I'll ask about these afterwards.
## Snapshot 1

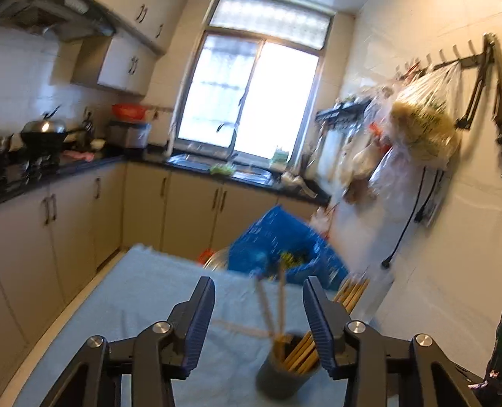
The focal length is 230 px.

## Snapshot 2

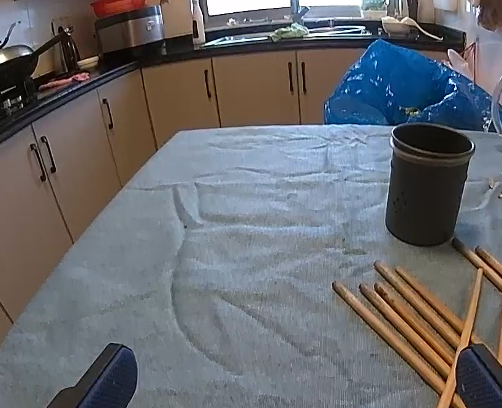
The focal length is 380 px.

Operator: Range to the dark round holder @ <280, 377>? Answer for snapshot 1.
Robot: ~25.7 cm.
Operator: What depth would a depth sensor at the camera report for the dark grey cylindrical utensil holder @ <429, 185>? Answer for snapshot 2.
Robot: ~30.6 cm.
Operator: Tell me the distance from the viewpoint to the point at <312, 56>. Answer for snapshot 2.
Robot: ~146.7 cm.
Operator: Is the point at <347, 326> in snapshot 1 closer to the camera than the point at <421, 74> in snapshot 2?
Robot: Yep.
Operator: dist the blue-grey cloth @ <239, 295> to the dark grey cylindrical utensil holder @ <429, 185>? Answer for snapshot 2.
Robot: ~19.2 cm.
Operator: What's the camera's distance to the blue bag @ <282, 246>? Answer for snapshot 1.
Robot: ~88.6 cm.
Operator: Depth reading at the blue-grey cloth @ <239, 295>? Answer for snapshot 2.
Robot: ~31.1 cm.
